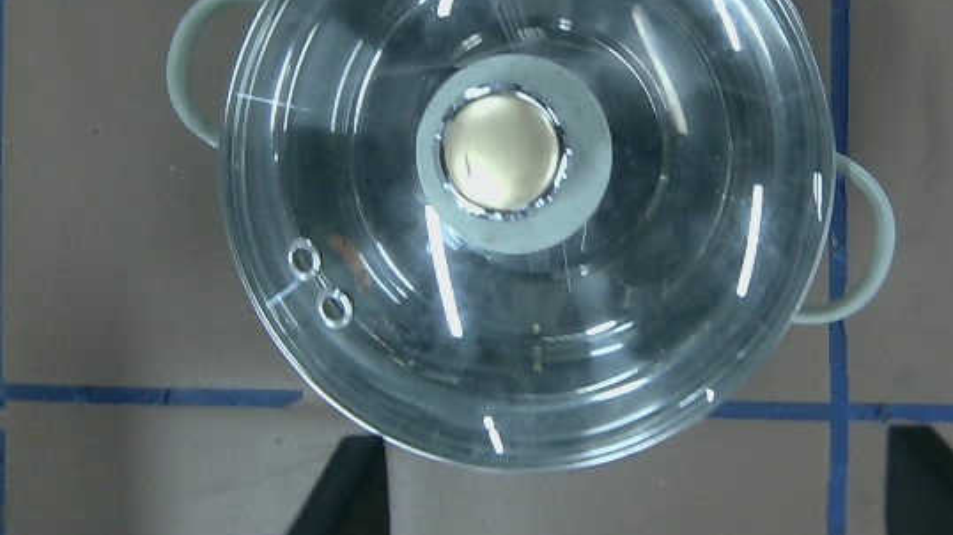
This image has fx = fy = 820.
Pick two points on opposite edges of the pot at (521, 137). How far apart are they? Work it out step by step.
Real size ≈ 24.1 cm
Opposite edges: (248, 292), (801, 27)
Size in the image = √((801 − 248)² + (292 − 27)²) = 613 px
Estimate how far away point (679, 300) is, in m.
0.35
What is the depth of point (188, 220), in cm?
47.3
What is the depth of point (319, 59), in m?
0.35
